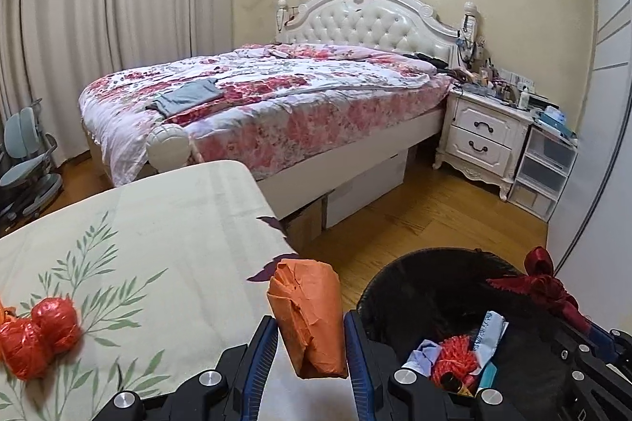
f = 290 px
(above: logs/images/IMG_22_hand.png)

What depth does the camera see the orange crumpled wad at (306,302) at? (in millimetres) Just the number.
112
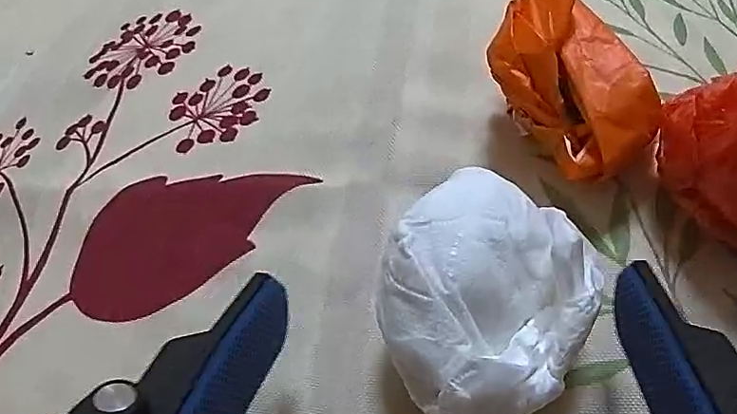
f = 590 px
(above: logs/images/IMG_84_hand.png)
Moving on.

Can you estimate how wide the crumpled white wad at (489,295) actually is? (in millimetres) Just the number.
47
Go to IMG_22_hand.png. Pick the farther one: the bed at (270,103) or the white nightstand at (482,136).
white nightstand
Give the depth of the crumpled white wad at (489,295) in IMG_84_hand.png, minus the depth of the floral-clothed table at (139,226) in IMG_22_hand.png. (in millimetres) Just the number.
-156
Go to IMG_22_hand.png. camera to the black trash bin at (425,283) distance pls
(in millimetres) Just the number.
352
